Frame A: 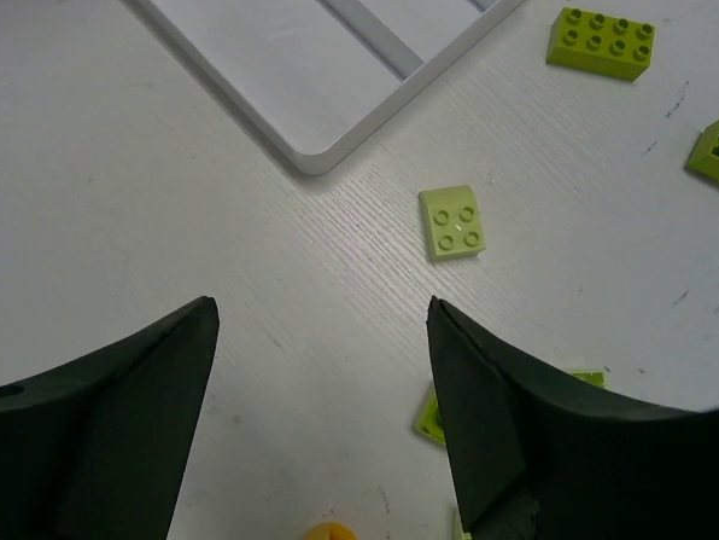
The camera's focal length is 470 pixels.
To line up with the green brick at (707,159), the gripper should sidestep right.
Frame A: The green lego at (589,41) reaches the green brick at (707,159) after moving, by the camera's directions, 73 mm right, 81 mm down and 8 mm back.
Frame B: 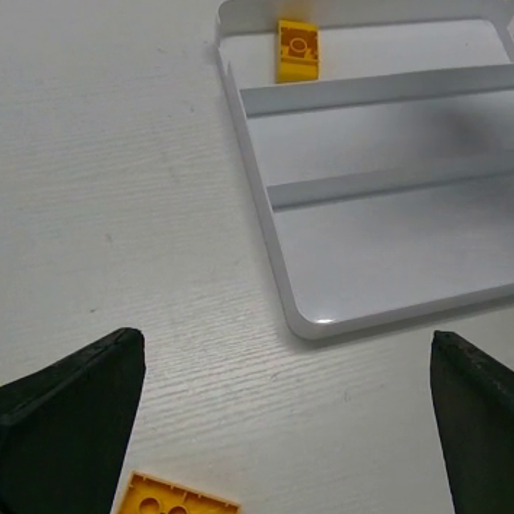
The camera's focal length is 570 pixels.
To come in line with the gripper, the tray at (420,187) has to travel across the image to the left.
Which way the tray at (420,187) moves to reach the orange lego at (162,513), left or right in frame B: left.
